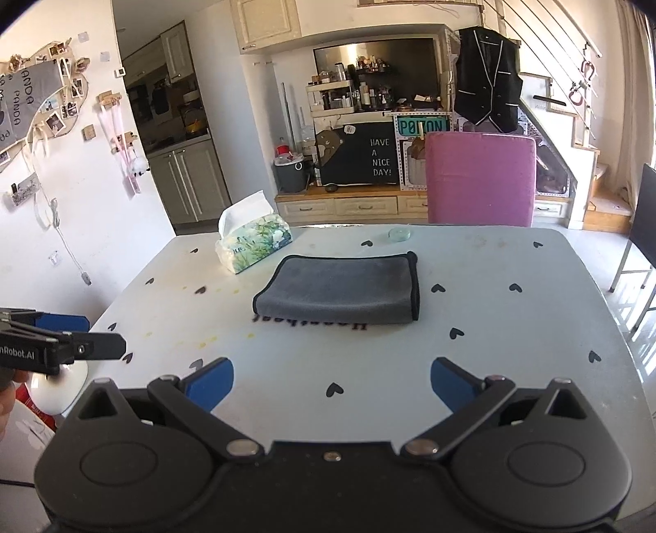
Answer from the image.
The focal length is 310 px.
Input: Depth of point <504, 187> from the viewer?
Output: Point <504, 187> lies at roughly 166.2 cm from the camera.
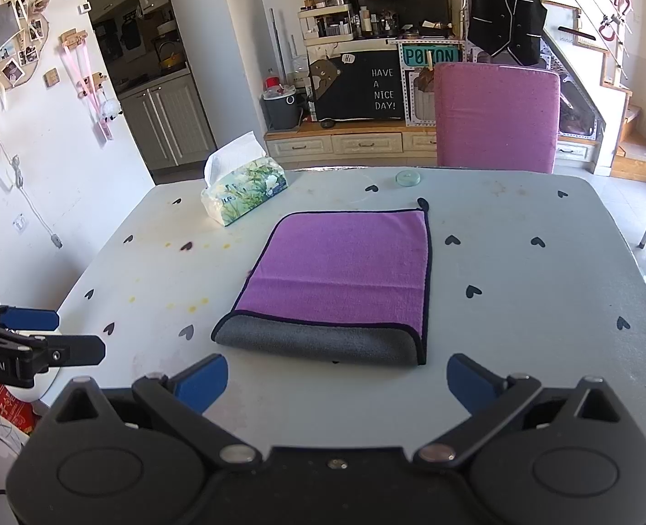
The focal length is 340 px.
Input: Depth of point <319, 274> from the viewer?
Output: Point <319, 274> lies at roughly 53.3 cm from the camera.
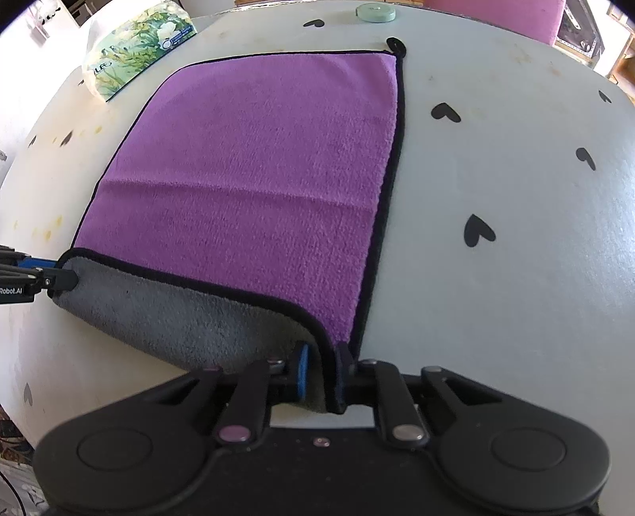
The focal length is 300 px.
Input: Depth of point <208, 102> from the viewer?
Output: Point <208, 102> lies at roughly 24.0 cm from the camera.
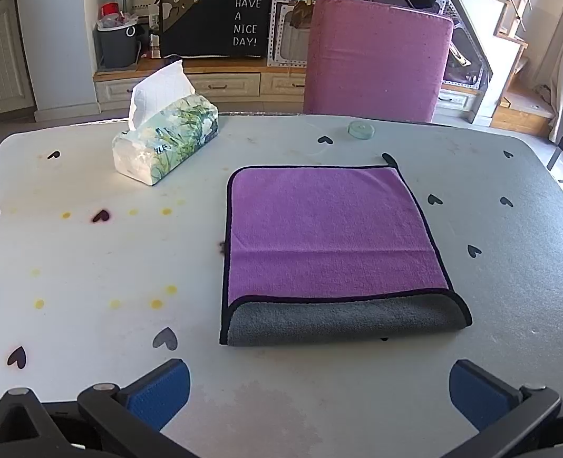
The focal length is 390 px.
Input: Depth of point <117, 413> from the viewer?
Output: Point <117, 413> lies at roughly 8.0 cm from the camera.
